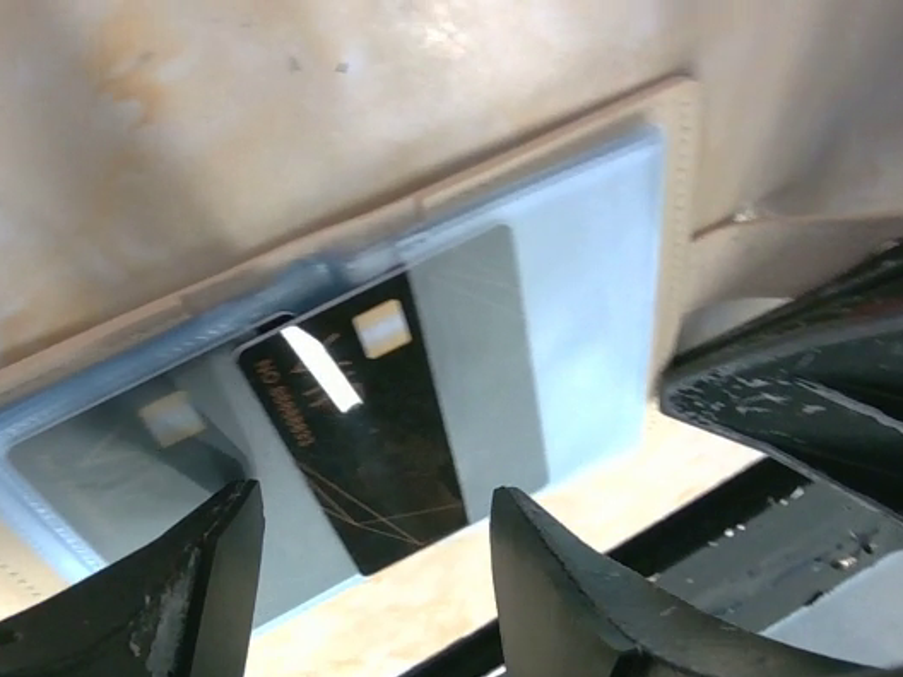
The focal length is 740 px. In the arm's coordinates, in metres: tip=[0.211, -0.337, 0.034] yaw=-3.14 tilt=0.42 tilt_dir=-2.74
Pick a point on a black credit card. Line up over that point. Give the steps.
Black credit card: at (336, 368)
Spot straight below the gripper: (344, 457)
Error right in the picture ≈ -0.001 m
Error up in the picture ≈ 0.024 m
Picture right, in the arm's axes = (cos(yaw), sin(yaw)) = (cos(-3.14), sin(-3.14)) = (-1.000, -0.002)
Picture up, in the arm's axes = (-sin(yaw), cos(yaw)) = (0.002, -1.000)
Move = error right * picture right + error up * picture up = -0.001 * (-1.000, -0.002) + 0.024 * (0.002, -1.000) = (0.001, -0.024) m
Goal = tip + move = (0.211, -0.337) + (0.001, -0.024) = (0.212, -0.361) m
Distance to move = sqrt(0.001^2 + (-0.024)^2) = 0.024 m
Lined up to begin with (within 0.02 m)? 0.024 >= 0.02, so no
